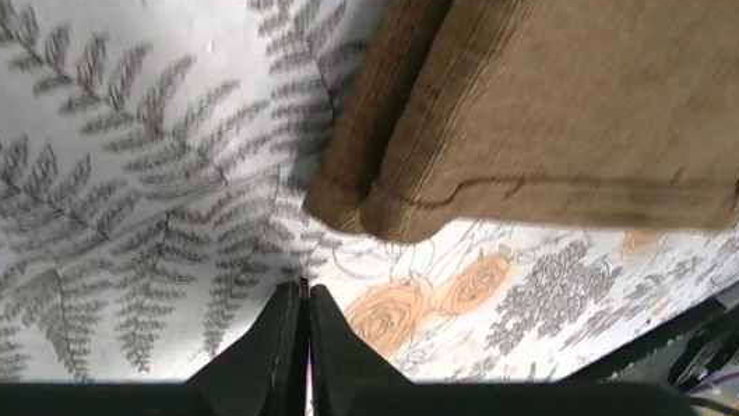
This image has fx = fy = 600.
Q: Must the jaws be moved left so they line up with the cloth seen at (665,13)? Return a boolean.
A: False
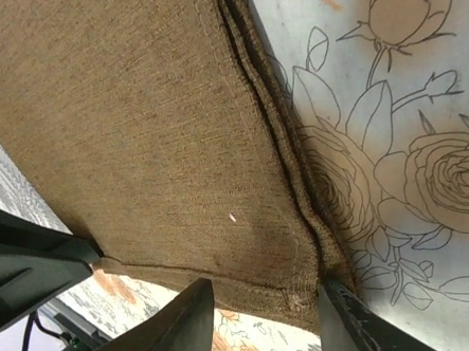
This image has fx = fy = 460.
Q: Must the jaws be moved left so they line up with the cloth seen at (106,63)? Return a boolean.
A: True
